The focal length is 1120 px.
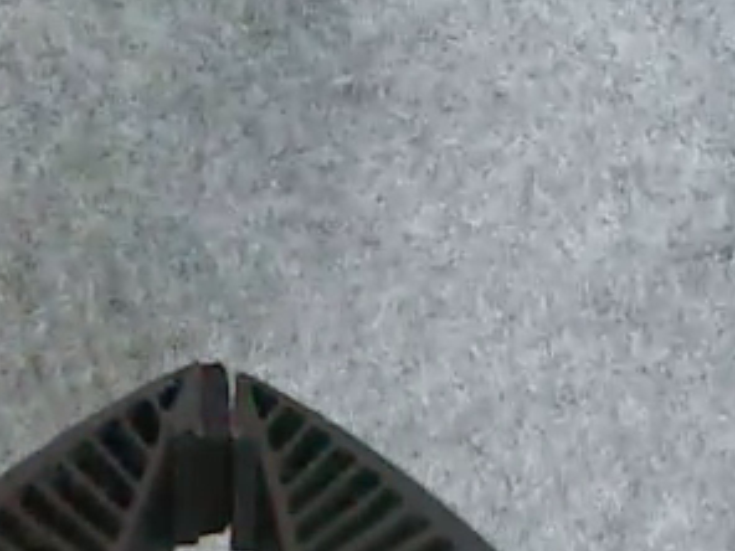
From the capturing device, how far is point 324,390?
27.9 cm

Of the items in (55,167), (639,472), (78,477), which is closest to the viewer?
(78,477)

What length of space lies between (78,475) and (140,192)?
16.0cm

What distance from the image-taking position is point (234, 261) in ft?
0.890

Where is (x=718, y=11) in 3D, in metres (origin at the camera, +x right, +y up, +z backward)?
(0.103, 0.078, -0.332)

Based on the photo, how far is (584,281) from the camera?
310 millimetres

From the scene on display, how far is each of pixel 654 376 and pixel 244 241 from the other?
123 millimetres

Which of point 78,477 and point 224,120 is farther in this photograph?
point 224,120

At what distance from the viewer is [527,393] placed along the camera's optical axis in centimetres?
30.1

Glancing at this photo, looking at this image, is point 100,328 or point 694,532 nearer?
point 100,328

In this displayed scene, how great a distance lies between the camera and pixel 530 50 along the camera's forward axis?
0.307 meters

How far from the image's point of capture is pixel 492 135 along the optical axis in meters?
0.301

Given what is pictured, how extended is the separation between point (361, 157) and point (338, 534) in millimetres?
189

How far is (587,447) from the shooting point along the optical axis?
30.8cm

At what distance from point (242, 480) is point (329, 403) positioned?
15.8 cm

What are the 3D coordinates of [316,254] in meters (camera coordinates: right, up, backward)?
(-0.013, 0.005, -0.280)

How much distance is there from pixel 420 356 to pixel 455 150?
0.181ft

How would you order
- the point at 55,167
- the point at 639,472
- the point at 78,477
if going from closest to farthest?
the point at 78,477 → the point at 55,167 → the point at 639,472

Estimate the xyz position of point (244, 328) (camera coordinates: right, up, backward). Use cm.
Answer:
(-3.0, -1.3, -27.2)

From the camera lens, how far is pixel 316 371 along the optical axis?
0.913 ft

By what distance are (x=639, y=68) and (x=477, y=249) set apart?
0.074 metres

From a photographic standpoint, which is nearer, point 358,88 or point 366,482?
point 366,482

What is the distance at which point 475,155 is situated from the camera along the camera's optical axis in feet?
0.981
